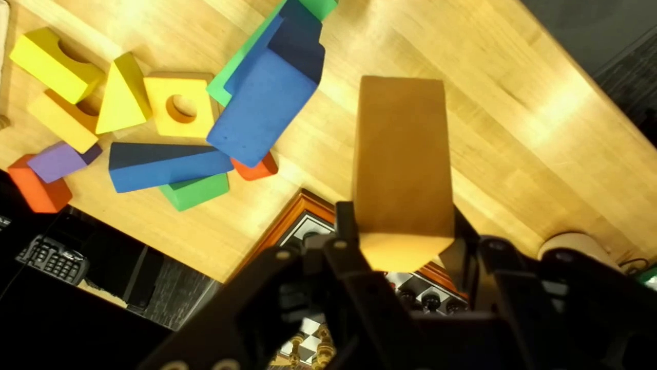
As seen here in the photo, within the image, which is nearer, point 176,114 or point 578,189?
point 176,114

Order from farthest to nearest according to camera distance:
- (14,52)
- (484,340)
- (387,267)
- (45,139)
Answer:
(45,139), (14,52), (387,267), (484,340)

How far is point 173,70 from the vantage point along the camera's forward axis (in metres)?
0.441

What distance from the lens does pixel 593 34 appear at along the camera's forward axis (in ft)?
4.272

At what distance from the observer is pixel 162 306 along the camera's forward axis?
224.0cm

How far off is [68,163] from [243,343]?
1.652ft

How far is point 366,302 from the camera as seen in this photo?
0.090 metres

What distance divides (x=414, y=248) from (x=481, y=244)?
32 mm

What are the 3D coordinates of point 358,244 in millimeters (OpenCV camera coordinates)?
(10, 20, 128)

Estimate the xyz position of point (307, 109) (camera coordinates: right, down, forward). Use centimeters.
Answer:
(-2.6, -9.3, 46.3)

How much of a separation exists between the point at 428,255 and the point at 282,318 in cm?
7.3

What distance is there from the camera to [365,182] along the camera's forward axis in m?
0.154

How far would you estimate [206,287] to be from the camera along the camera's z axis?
213.7cm

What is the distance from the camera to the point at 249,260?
1.964 ft

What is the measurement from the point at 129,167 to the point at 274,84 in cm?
32.2

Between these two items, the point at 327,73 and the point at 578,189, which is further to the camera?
the point at 578,189

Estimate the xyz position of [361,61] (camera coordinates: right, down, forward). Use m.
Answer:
(0.036, -0.140, 0.425)

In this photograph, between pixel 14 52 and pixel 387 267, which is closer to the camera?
pixel 387 267

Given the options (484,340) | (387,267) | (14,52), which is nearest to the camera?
(484,340)

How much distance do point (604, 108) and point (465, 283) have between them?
435 millimetres

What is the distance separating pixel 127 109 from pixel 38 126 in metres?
0.161

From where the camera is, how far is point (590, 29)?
1291 millimetres

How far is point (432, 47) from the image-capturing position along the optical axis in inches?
16.25
